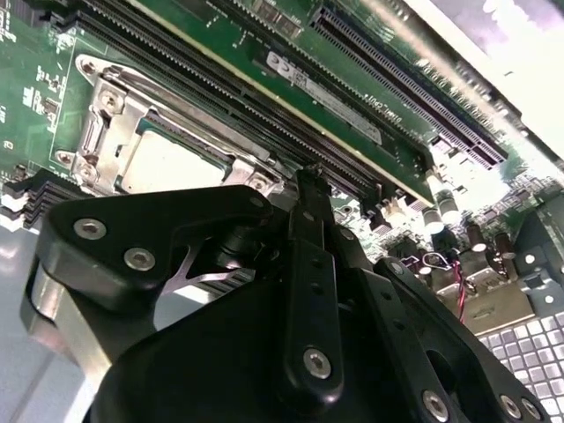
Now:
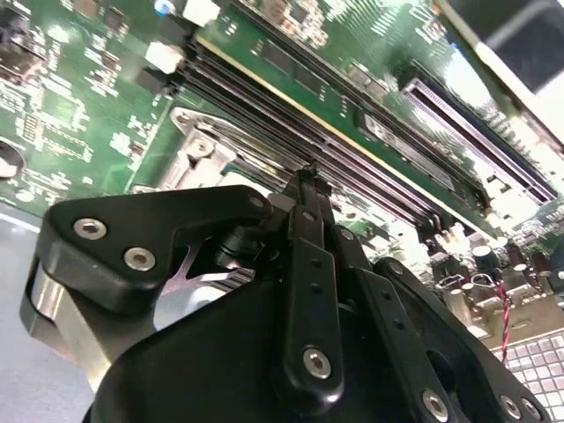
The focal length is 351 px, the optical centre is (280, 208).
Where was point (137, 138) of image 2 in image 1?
[48, 94]
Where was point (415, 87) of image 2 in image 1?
[323, 17]
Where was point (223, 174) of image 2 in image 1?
[140, 133]
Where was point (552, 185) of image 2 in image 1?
[505, 147]
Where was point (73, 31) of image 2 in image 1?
out of view
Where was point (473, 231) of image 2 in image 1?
[416, 200]
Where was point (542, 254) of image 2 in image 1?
[506, 235]
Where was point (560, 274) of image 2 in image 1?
[528, 258]
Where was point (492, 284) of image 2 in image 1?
[447, 266]
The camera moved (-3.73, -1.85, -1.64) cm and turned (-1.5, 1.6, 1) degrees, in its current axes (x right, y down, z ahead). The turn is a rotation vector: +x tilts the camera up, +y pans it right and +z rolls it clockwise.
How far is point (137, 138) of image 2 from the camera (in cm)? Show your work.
Match in image 1: (48, 94)
Lens distortion: small
With the camera's turn undone = (48, 94) rotated by (1.5, -1.6, -1) degrees = (29, 86)
Parallax in x = 29 - 137 = -108 px
Pixels from centre = 29 - 280 = -251 px
Depth = (focal length × move right - pixels from centre × move ahead) / parallax = (351 × (-3.73) - (-251) × (-1.64)) / (-108) = (-1309.23 - 411.64) / (-108) = -1720.87 / (-108) = 15.9 cm
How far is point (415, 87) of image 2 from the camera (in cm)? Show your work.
Match in image 1: (323, 17)
Lens distortion: small
With the camera's turn undone = (323, 17) rotated by (1.5, -1.6, -1) degrees = (310, 5)
Parallax in x = 310 - 415 = -105 px
Pixels from centre = 310 - 280 = 30 px
Depth = (focal length × move right - pixels from centre × move ahead) / parallax = (351 × (-3.73) - 30 × (-1.64)) / (-105) = (-1309.23 - (-49.2)) / (-105) = -1260.03 / (-105) = 12.0 cm
